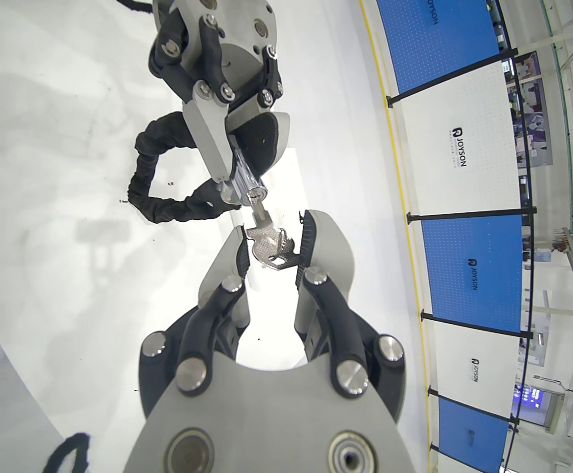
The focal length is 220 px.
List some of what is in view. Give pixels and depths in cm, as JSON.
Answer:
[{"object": "lock cylinder", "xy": [245, 180], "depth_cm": 13.5}, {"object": "key", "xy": [268, 244], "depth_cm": 12.7}]

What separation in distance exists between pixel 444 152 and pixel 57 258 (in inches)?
128.25

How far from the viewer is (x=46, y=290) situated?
28.0 centimetres

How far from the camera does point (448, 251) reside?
2.519 meters

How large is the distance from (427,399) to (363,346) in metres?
4.803

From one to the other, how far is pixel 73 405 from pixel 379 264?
235.4cm

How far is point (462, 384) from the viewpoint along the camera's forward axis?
2.818 m

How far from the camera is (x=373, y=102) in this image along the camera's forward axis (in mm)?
2356

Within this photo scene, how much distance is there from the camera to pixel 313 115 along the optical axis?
5.383 feet

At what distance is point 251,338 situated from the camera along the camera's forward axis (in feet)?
1.629

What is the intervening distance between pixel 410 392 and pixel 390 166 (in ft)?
9.849

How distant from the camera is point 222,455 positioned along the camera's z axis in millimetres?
45

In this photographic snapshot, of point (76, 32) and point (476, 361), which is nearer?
point (76, 32)

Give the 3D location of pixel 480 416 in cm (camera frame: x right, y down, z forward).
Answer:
(295.7, 273.1, 270.9)

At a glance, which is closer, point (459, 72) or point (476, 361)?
point (459, 72)

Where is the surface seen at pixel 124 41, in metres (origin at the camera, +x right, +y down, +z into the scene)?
(-0.263, -0.320, 0.335)

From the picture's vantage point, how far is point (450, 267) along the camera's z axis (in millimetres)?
2558

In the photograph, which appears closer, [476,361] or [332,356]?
[332,356]
